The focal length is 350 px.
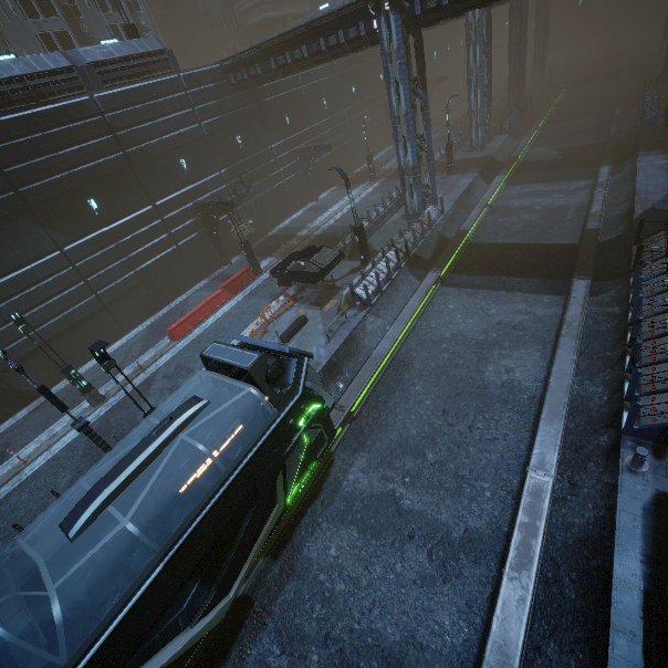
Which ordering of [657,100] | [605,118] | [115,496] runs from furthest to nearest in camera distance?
[605,118] → [657,100] → [115,496]

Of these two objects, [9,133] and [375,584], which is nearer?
[375,584]

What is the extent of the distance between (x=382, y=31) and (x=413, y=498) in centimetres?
2221

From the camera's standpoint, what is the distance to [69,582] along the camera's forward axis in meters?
7.11

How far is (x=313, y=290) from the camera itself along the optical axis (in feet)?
67.4

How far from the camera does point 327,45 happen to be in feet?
66.4

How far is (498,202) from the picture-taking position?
25.7 meters

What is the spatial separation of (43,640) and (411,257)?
19993 millimetres

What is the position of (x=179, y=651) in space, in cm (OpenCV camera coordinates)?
(-314, 646, 728)

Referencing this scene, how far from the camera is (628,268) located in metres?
15.1

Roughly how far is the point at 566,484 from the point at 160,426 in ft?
35.2

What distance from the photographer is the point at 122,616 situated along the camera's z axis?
6231mm

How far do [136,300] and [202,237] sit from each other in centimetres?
647

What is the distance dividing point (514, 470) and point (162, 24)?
65825 mm

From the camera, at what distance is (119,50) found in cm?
2028

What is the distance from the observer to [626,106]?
34.9m

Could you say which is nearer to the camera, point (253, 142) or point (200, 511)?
point (200, 511)

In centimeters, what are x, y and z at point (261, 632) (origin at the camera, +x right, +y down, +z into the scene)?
(-188, 773, 928)

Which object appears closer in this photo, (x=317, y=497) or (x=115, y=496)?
(x=115, y=496)

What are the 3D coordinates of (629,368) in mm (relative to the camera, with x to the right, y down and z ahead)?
(9101, 1059, 10876)

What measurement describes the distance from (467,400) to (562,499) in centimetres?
420

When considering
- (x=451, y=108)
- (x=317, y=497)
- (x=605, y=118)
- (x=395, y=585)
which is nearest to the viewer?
(x=395, y=585)

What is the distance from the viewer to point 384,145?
145 ft
